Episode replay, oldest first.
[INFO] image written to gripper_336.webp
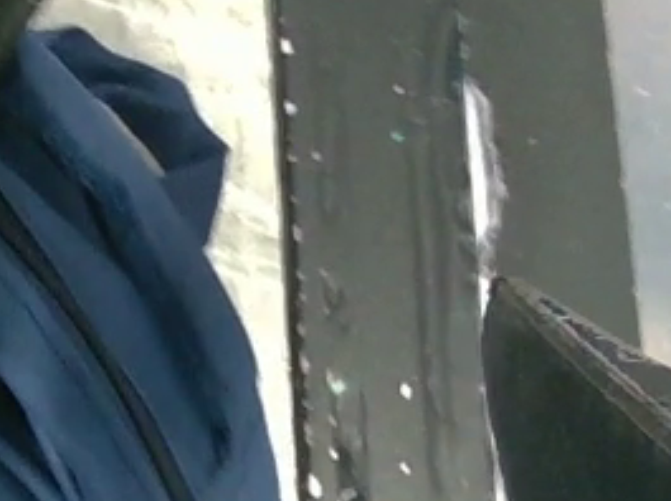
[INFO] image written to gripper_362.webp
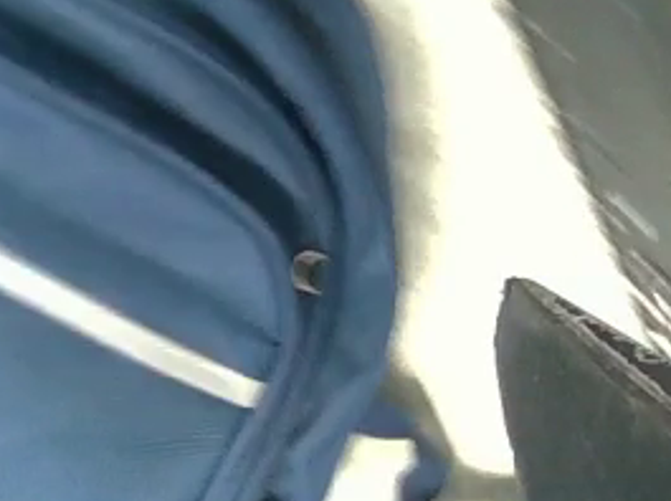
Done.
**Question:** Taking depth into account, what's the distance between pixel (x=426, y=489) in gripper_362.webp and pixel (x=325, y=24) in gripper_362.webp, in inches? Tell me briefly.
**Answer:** Approximately 7.7 inches.

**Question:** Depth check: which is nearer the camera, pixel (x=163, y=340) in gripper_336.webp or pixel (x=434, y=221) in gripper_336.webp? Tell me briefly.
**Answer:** The nearer one is pixel (x=163, y=340) in gripper_336.webp.

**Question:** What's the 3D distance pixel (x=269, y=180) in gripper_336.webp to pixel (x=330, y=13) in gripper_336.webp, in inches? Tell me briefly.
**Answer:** Just about 2.4 inches.

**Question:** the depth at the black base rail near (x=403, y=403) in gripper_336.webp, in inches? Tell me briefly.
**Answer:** I'd estimate 12.9 inches.

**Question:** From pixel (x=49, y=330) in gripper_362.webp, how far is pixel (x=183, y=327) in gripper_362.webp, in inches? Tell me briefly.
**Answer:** 1.6 inches or so.

